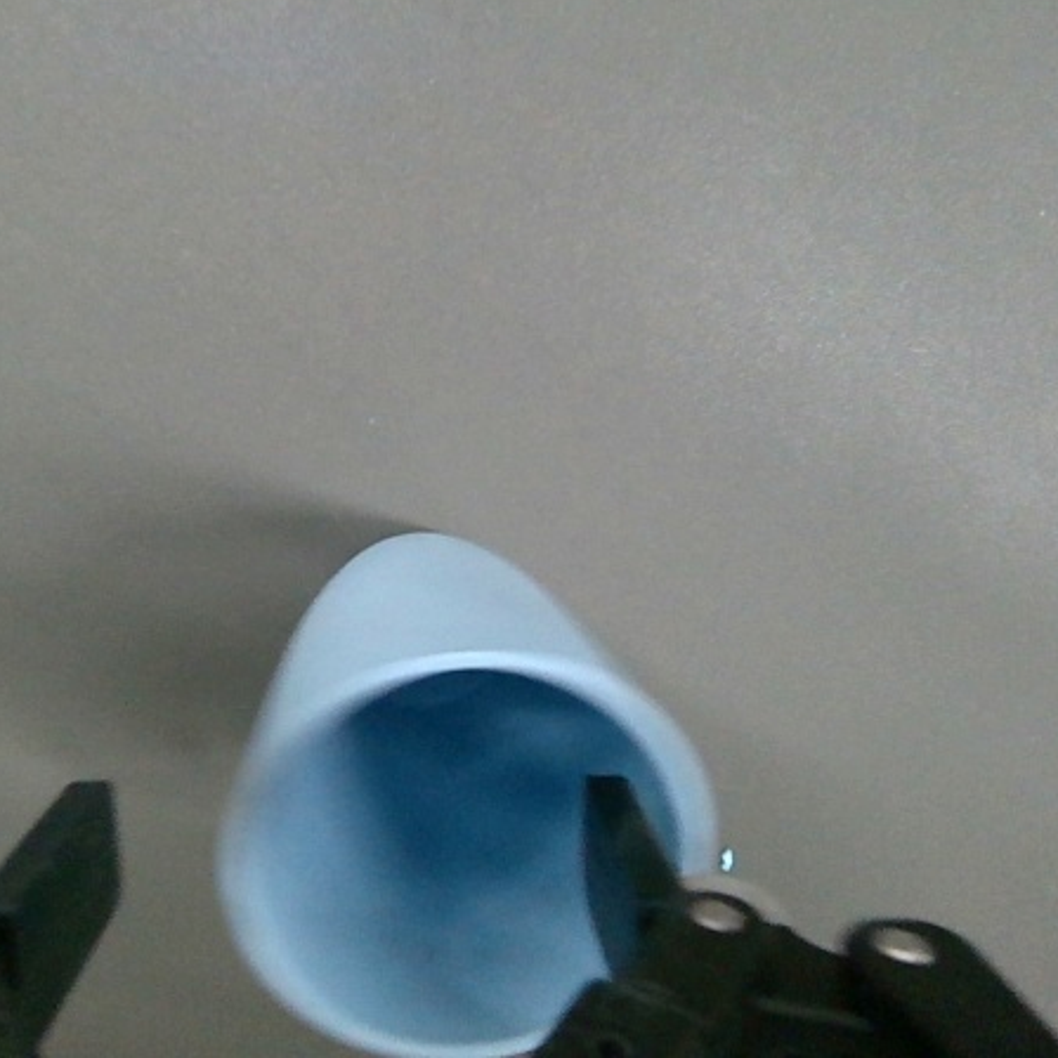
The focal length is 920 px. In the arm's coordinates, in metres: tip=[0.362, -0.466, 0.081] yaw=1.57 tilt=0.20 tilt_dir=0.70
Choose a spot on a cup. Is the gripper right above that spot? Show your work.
Cup: pixel (452, 801)
Where the gripper would land: (338, 740)
Error right in the picture ≈ 0.025 m
Error up in the picture ≈ -0.016 m
Picture right, in the arm's axes = (cos(yaw), sin(yaw)) = (cos(1.57), sin(1.57)) = (0.001, 1.000)
Picture up, in the arm's axes = (-sin(yaw), cos(yaw)) = (-1.000, 0.001)
Move = error right * picture right + error up * picture up = 0.025 * (0.001, 1.000) + (-0.016) * (-1.000, 0.001) = (0.016, 0.025) m
Goal = tip + move = (0.362, -0.466) + (0.016, 0.025) = (0.378, -0.441) m
Distance to move = sqrt(0.016^2 + 0.025^2) = 0.030 m
Lined up (within 0.02 m)? 0.030 >= 0.02, so no
